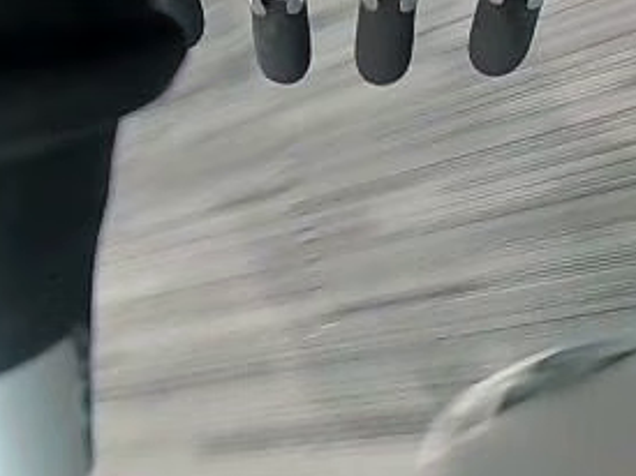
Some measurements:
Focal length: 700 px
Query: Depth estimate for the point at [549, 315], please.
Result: 556 millimetres
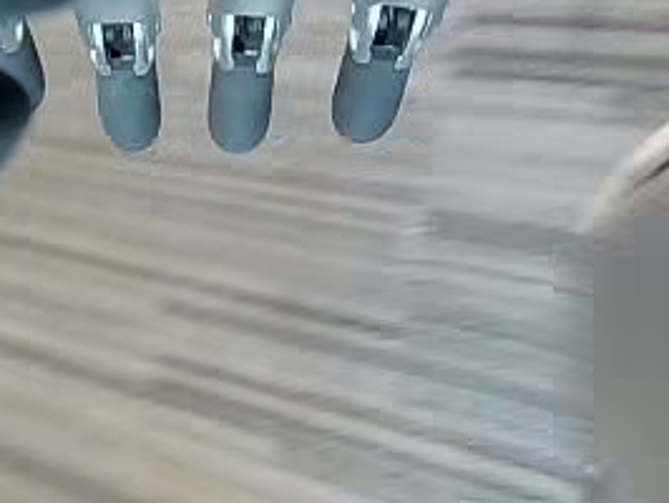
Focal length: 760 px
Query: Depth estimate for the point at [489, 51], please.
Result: 572 millimetres
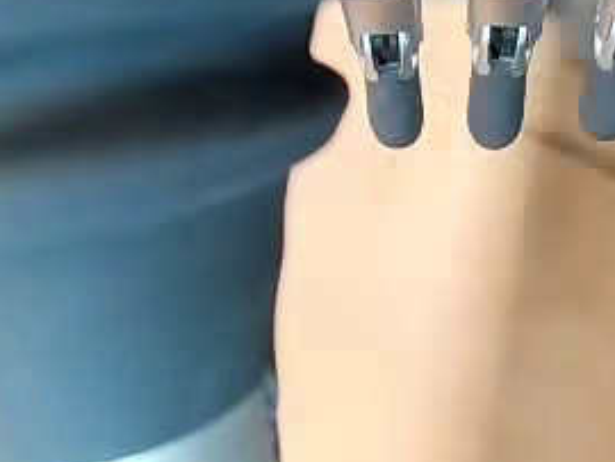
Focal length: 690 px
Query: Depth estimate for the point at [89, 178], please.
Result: 60 millimetres
